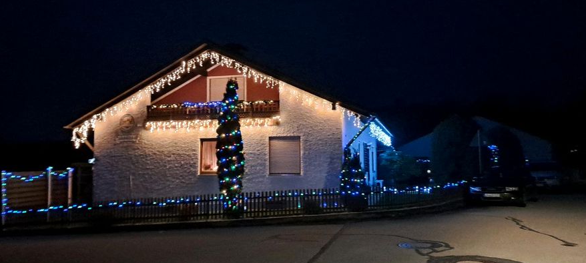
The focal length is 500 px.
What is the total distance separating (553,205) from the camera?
62.0 ft

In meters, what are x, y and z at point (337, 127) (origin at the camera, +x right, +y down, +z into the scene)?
(1.70, -0.15, 19.20)

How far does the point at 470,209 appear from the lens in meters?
17.9

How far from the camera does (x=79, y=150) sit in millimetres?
30091

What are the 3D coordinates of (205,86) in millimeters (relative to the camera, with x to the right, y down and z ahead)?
(-3715, -1921, 21236)

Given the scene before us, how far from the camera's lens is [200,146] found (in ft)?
66.7

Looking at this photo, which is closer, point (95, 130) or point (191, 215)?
point (191, 215)

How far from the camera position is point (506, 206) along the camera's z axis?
18.2 m

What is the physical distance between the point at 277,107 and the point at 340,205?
5.11 m

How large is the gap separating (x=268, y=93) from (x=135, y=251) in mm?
10578

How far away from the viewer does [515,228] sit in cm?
1247

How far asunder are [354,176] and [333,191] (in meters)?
2.07

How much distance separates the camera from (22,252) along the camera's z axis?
11.9 m

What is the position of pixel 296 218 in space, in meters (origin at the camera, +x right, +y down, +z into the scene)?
(0.09, 2.68, 15.39)

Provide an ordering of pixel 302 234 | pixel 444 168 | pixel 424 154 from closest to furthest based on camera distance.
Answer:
pixel 302 234 < pixel 444 168 < pixel 424 154

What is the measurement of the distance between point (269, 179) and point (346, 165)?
3.16 meters

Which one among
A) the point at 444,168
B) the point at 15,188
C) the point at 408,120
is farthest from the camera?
the point at 408,120

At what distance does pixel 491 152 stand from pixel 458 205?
20.1 m

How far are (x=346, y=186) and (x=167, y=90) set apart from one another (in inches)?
348

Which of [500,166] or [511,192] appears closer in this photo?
[511,192]

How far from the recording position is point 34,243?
1364cm

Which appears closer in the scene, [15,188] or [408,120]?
[15,188]

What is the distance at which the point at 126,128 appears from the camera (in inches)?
821
